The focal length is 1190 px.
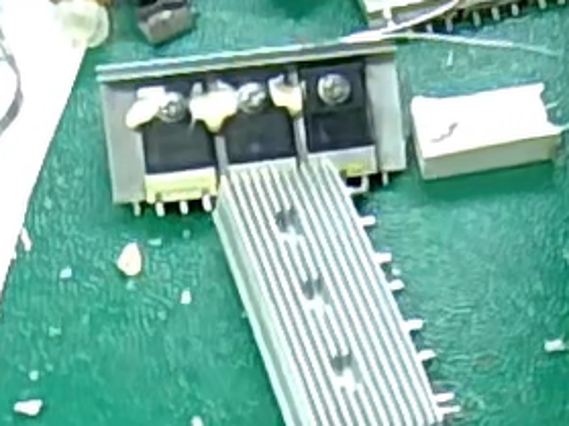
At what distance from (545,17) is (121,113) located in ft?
0.386

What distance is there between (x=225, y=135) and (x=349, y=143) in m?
0.029

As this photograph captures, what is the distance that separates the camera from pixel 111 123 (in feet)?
0.919

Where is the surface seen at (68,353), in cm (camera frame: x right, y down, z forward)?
(-4.7, 3.1, 26.4)

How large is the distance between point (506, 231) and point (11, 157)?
12.0 centimetres

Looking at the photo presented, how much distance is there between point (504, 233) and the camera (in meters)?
0.282

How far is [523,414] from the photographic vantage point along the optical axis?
25.4 cm

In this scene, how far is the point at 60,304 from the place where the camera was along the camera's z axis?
0.892ft

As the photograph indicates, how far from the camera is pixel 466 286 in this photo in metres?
0.272

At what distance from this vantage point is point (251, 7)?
1.063 ft

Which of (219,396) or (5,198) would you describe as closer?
(219,396)

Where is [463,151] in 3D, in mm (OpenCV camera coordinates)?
(43, -15, 284)

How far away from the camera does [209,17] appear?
0.320m

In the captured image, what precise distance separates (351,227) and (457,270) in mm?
28

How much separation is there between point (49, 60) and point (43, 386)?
91mm

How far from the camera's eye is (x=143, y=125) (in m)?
0.279

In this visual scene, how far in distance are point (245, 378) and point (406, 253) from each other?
49 millimetres

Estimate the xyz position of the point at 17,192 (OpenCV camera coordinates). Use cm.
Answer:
(-6.3, -0.5, 28.9)

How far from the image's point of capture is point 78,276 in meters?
0.276
